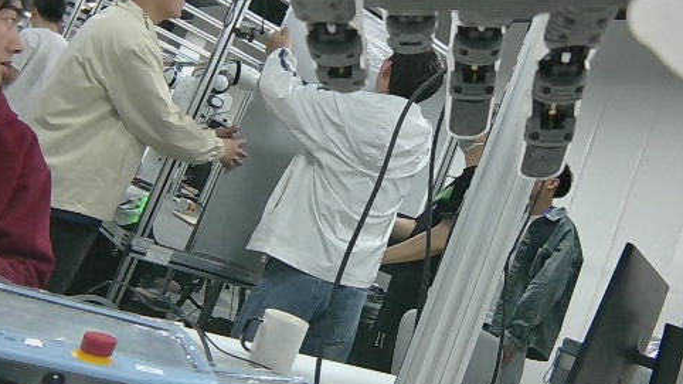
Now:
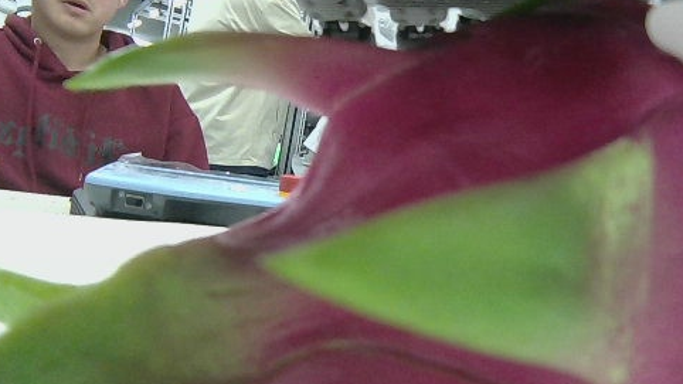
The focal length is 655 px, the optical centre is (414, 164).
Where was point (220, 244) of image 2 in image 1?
out of view
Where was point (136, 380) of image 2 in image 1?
out of view
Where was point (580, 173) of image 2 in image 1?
out of view
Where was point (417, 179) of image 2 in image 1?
out of view
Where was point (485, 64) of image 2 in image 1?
out of view
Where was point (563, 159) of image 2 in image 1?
out of view
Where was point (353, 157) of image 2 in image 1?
out of view
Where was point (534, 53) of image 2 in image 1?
out of view
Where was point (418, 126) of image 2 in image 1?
out of view
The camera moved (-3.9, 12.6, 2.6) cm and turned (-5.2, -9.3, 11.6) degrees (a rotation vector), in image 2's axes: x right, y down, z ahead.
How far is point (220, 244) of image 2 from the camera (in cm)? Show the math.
Match in image 1: out of view, so can't triangulate
Estimated depth ≈ 9.3 cm
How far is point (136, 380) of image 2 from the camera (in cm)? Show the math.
Match in image 1: out of view, so can't triangulate
Estimated depth ≈ 8.6 cm
